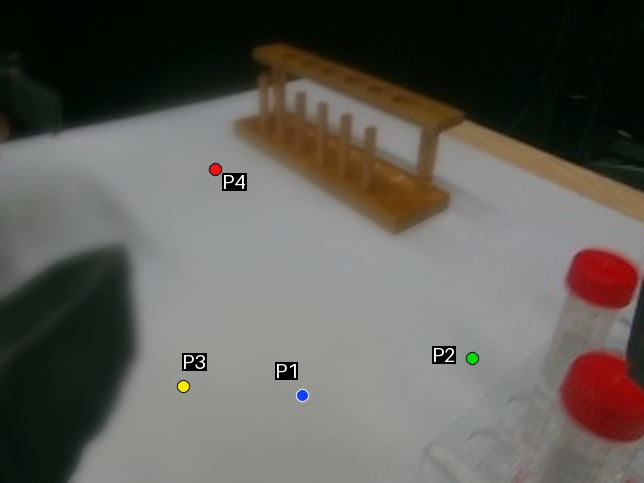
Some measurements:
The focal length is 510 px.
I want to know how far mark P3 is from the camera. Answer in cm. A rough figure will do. 28cm
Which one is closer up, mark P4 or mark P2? mark P2
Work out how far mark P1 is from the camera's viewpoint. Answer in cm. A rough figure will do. 27cm
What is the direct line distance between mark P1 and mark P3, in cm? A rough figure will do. 7cm
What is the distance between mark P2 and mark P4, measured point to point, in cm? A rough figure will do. 30cm
